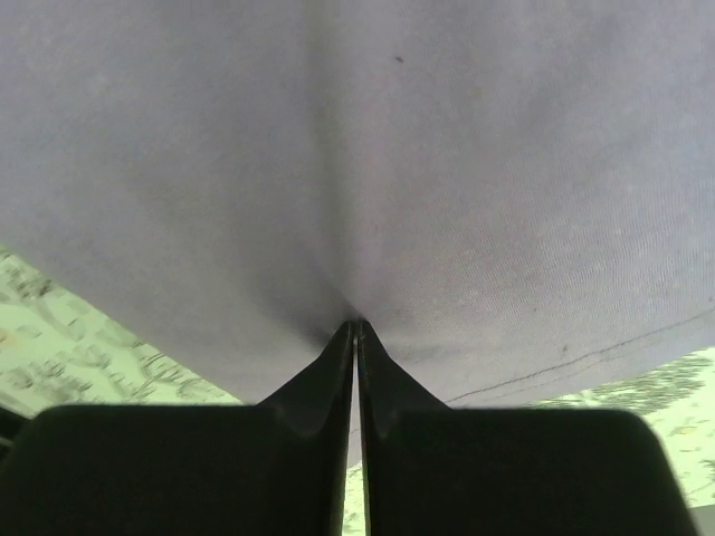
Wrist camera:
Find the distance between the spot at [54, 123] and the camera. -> 4.1 inches
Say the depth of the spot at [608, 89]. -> 4.0 inches
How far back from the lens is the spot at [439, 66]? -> 3.8 inches
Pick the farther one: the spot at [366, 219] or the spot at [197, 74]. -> the spot at [366, 219]
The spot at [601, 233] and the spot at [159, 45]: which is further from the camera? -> the spot at [601, 233]
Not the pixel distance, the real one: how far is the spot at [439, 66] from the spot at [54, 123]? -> 3.6 inches
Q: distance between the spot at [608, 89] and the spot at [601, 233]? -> 1.7 inches
